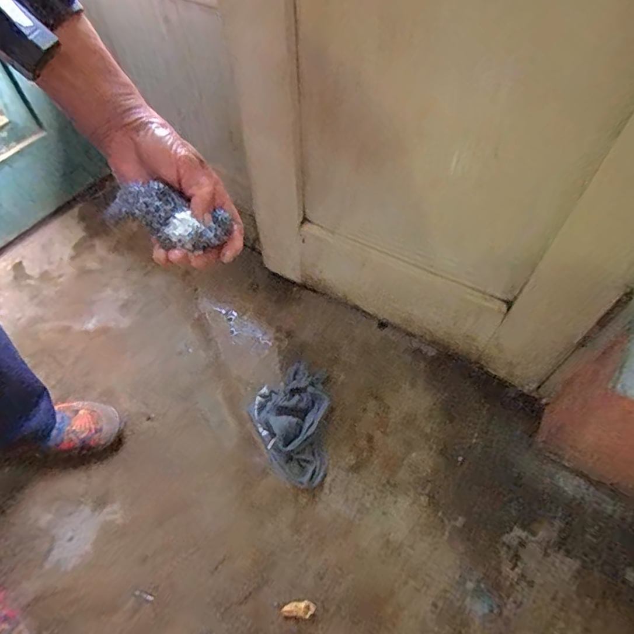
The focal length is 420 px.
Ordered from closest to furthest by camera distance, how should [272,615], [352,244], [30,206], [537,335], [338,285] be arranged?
[272,615] < [537,335] < [352,244] < [338,285] < [30,206]

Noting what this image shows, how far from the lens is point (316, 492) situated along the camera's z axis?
0.637m

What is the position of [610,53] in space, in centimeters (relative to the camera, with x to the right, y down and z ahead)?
(23.4, -21.0, 33.8)

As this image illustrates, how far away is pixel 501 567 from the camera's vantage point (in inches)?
23.35

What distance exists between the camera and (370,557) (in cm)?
59.3

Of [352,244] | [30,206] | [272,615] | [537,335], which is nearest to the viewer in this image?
[272,615]

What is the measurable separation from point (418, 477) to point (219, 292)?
503mm

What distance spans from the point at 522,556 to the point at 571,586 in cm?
6.6

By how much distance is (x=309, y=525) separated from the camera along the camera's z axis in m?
0.612

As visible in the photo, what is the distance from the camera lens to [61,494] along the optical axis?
634 mm

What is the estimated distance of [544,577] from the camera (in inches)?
22.99

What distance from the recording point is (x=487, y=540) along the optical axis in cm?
61.4

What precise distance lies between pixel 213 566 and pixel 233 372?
1.002 ft

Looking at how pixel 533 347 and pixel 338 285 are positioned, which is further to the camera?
pixel 338 285

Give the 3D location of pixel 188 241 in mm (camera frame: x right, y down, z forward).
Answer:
(-97, -57, 321)

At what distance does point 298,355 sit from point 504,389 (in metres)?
0.360

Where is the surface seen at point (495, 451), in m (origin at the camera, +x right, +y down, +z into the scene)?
(0.285, 0.215, 0.678)

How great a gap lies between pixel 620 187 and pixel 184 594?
723mm

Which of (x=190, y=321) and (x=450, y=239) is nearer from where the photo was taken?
(x=450, y=239)

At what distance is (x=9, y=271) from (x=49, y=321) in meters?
0.183

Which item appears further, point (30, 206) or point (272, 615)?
point (30, 206)

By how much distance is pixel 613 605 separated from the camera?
559mm

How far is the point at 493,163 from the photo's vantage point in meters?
0.502
